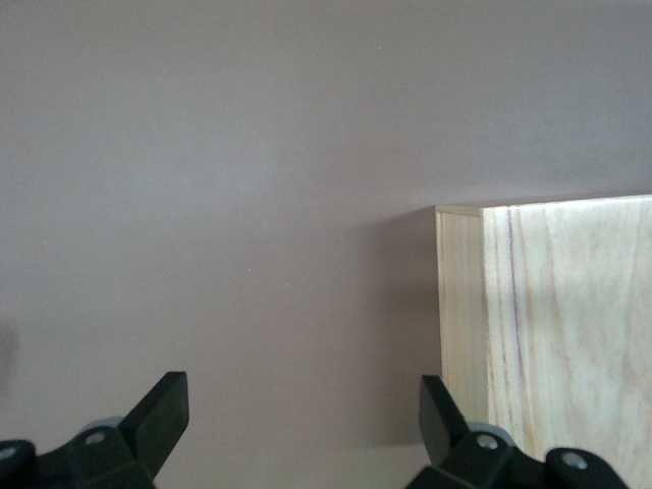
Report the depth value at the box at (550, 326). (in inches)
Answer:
Somewhere near 17.1 in.
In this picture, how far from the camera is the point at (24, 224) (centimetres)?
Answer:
Its depth is about 64.0 cm.
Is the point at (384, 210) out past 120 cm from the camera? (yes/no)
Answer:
No.
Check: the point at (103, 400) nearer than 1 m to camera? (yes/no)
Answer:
Yes.
